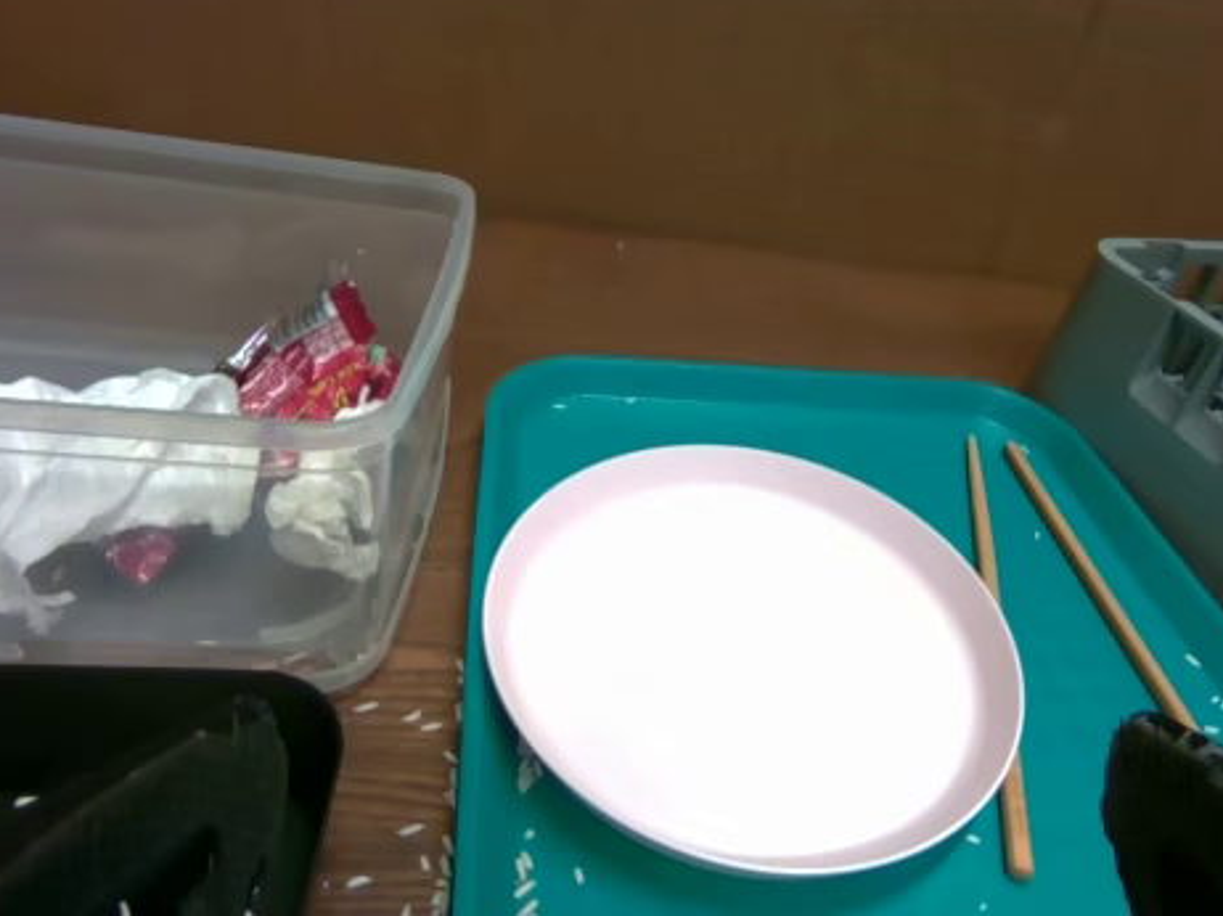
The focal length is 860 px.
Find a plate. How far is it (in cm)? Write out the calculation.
Location: (753, 655)
Opposite edges: (506, 537), (996, 782)
Span in the image = sqrt((996 - 506)^2 + (782 - 537)^2) = 548 px
Real span: about 18.1 cm
Depth = focal length * real span / span in the image = 860 * 18.1 / 548 = 28.4 cm
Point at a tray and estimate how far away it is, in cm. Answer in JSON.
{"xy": [581, 409], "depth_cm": 41.7}
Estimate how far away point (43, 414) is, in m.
0.201
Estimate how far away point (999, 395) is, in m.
0.468
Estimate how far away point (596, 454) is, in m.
0.392
